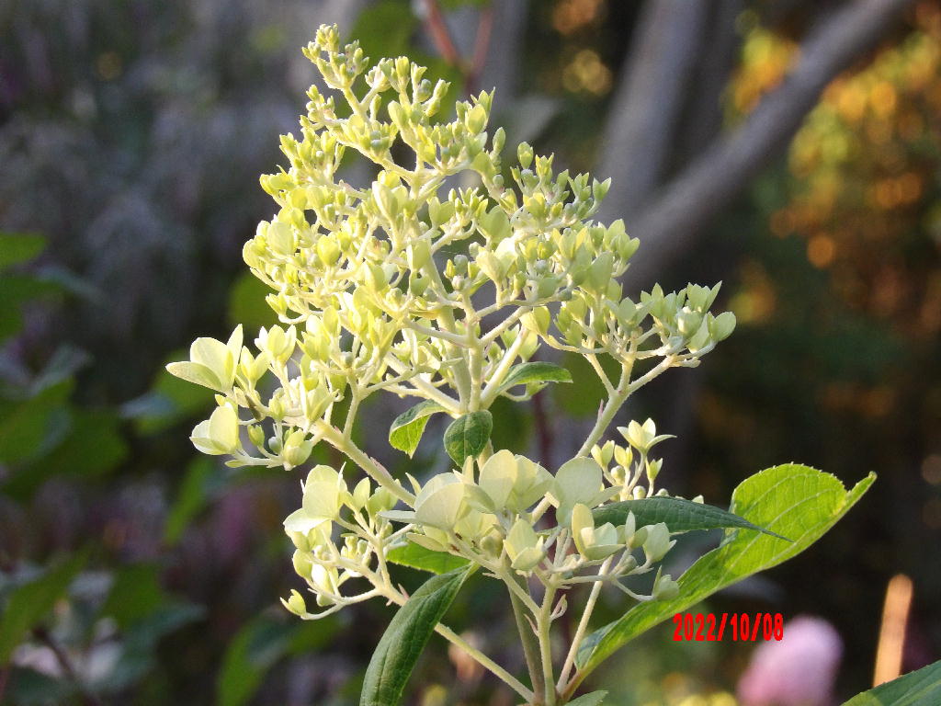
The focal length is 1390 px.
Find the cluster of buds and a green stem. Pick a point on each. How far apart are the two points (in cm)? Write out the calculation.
Cluster of buds: at (440, 337), depth ≈ 35.1 cm
Green stem: at (582, 627), depth ≈ 36.3 cm
Offset across the image ≈ 8.4 cm
Depth offset = 36.3 - 35.1 = 1.2 cm
Distance = sqrt(offset across the image^2 + depth offset^2) = sqrt(8.4^2 + 1.2^2) = 8.5 cm
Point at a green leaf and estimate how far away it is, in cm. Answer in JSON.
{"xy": [738, 549], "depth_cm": 39.1}
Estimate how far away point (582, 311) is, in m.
0.372
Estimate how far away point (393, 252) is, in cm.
35.6
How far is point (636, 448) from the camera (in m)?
0.402
